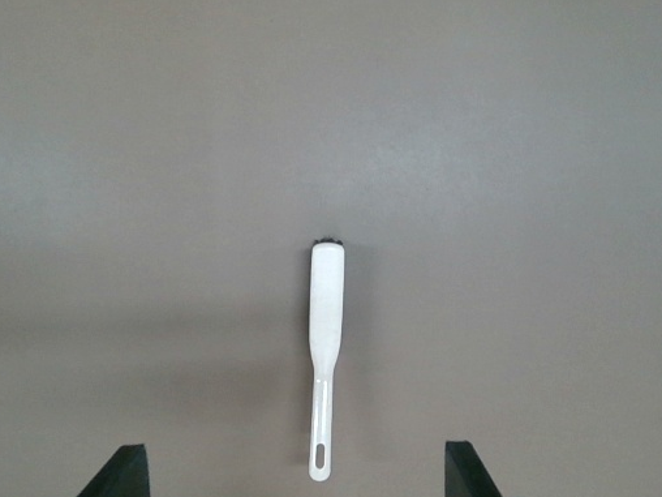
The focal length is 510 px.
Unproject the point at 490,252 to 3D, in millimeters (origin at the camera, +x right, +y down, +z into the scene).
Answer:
(203, 5, 640)

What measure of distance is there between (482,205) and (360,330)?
0.727 ft

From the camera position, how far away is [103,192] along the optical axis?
0.639 meters

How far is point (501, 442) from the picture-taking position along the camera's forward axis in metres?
0.656

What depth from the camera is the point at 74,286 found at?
648mm

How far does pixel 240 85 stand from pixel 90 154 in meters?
0.208

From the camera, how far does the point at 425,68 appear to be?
0.626 meters

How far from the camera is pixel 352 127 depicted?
631 millimetres

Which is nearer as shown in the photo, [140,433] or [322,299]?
[322,299]

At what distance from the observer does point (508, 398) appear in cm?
65.2

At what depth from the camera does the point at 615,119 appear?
24.70 inches

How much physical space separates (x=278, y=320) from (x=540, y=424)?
14.62 inches

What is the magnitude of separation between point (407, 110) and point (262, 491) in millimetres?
531

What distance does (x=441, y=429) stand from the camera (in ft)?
2.151

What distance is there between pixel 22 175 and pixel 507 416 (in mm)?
699

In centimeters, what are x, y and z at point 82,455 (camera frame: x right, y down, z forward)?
(-33.3, 27.8, 66.1)

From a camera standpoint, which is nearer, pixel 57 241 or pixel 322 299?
pixel 322 299

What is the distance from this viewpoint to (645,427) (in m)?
0.653

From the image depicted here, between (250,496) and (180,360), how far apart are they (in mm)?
207

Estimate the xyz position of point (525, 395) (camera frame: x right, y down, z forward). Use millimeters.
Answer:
(255, 193, 651)
